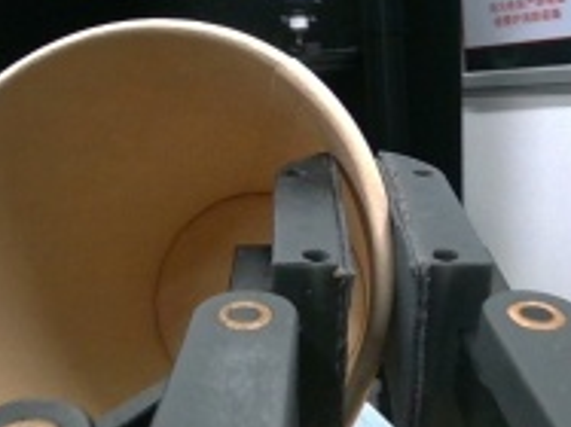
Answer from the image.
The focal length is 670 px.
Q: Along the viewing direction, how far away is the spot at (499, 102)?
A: Roughly 1.74 m.
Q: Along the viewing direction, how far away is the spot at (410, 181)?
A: Roughly 0.10 m.
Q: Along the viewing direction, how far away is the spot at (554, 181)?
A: Roughly 1.67 m.
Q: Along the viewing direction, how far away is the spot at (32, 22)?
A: Roughly 1.27 m.
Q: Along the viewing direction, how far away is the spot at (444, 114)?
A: Roughly 1.60 m.
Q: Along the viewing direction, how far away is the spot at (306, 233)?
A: Roughly 0.08 m.
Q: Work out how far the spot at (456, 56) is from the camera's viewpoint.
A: Roughly 1.55 m.
